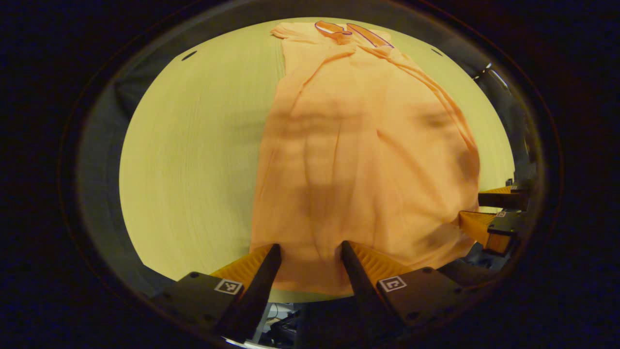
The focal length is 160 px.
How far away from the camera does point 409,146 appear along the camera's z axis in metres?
0.13

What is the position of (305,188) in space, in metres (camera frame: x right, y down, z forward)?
(-0.004, 0.012, 0.128)

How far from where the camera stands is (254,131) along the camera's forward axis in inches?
5.42

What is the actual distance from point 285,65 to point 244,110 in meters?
0.10

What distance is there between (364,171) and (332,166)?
29mm

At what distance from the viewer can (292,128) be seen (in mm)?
134

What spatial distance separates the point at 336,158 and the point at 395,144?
0.06 metres

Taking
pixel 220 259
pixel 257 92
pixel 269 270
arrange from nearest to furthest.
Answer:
pixel 269 270
pixel 220 259
pixel 257 92

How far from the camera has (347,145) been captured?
0.13m

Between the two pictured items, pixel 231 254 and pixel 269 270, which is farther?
pixel 231 254

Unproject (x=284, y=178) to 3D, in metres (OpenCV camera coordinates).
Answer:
(-0.022, 0.002, 0.129)

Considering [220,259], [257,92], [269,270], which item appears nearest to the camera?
[269,270]

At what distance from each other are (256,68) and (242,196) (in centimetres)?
19.6

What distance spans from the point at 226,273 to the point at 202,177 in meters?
0.11

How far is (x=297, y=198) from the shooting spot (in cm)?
12.8

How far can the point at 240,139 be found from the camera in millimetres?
136

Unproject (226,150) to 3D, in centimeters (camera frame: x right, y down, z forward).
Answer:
(-8.3, -2.8, 13.5)

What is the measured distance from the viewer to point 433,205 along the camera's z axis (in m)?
0.12

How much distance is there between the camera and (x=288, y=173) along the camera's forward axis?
5.10 inches

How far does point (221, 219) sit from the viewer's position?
0.12 m

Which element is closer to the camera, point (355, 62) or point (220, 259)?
point (220, 259)

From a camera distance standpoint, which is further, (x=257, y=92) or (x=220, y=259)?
(x=257, y=92)

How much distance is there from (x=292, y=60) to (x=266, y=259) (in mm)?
259
